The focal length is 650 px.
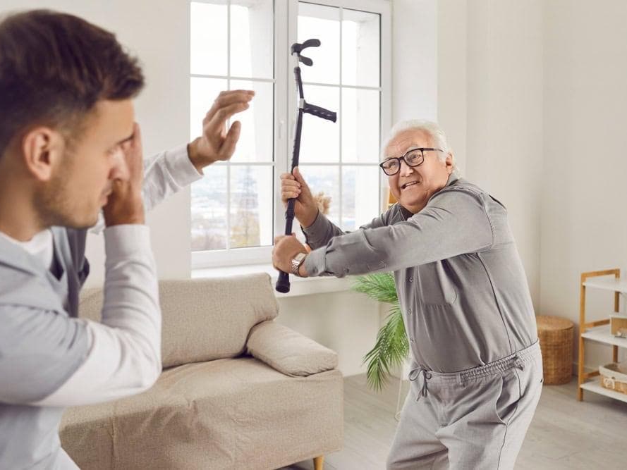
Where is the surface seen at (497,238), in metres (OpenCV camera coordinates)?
(0.53, 0.01, 1.86)

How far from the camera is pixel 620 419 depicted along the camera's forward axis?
141 inches

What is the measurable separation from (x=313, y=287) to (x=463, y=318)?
2105 mm

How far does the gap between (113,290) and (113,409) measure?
1.77 metres

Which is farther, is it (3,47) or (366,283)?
(366,283)

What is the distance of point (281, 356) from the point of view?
2941mm

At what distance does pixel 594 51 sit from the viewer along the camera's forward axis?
4221mm

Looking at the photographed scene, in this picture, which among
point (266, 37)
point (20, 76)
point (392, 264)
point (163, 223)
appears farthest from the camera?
point (266, 37)

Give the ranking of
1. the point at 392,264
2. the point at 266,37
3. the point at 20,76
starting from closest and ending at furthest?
1. the point at 20,76
2. the point at 392,264
3. the point at 266,37

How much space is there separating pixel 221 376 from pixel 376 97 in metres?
2.48

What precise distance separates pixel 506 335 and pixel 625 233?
262 cm

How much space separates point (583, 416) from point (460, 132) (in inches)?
74.4

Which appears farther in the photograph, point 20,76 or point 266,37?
point 266,37

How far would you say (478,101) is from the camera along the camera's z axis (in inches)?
168

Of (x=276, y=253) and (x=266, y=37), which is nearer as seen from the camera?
(x=276, y=253)

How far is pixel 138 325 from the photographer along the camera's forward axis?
87cm

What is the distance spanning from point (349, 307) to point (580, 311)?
1406 millimetres

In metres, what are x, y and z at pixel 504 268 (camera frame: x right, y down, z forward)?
(0.55, 0.10, 1.87)

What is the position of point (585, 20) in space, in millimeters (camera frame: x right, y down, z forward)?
(1779, -1405, 4263)

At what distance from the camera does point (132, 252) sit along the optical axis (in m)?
0.89

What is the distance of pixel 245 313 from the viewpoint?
3.23 meters

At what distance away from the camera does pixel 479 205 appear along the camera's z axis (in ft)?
6.03

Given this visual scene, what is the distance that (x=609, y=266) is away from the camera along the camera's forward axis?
4.16 metres
